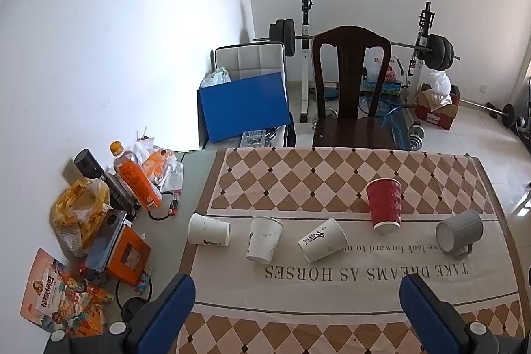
Would the test x < width / 2 evaluate to true for the grey mug at (458,232)? Format: JSON
Answer: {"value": "no"}
Turn this picture through a full turn: is the dark wooden chair at (350,89) then on the right or left of it? Format: JSON
Answer: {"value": "right"}
Consider two statements: the orange bottle at (133,174) is to the right of the dark wooden chair at (350,89), and the orange bottle at (133,174) is to the left of the dark wooden chair at (350,89). Which statement fails, the second claim or the first claim? Format: JSON
Answer: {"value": "the first claim"}
Which side of the orange bottle at (133,174), right or left in the camera view, faces away from the red ribbed paper cup at (385,205)? Format: JSON
Answer: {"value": "left"}
For a loop over y counting up from 0 in top-left-origin pixel coordinates, which is reached first, the dark wooden chair at (350,89) or the red ribbed paper cup at (385,205)? Format: JSON
Answer: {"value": "the dark wooden chair"}
If you convert top-origin pixel y to y-up coordinates using y' = height - y, which has the larger y', the dark wooden chair at (350,89) or the orange bottle at (133,174)? Format: JSON
Answer: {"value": "the dark wooden chair"}
